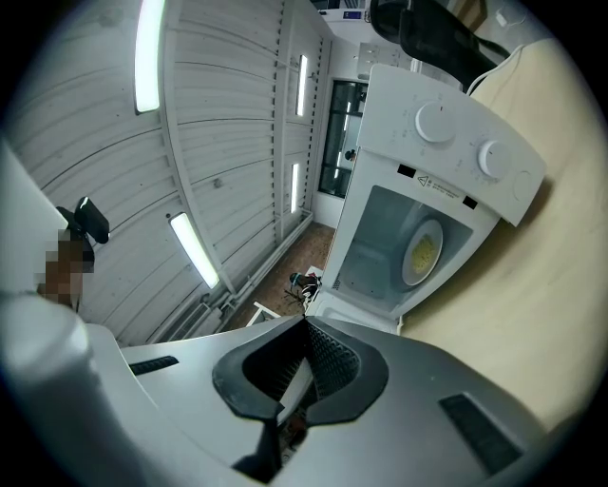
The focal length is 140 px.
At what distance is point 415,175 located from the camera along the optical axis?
0.15 metres

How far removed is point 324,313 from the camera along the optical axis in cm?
33.2

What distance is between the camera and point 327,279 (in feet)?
1.07

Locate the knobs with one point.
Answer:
[435,123]

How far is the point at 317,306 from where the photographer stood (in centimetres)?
34.3

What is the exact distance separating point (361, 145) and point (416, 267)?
0.29 meters

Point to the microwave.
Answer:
[446,143]

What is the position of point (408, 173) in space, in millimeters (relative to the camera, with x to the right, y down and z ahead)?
(132, -88, 150)

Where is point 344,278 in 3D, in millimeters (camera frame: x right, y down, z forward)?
(118, 108, 420)

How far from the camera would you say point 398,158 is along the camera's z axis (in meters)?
0.13

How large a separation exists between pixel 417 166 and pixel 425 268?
0.23 metres

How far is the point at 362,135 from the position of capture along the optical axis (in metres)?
0.13

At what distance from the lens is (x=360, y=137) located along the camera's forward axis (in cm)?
13.4

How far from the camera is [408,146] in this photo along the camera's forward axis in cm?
11.5

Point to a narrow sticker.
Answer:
(444, 186)

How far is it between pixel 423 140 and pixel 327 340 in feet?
0.65

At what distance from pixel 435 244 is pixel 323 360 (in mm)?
312
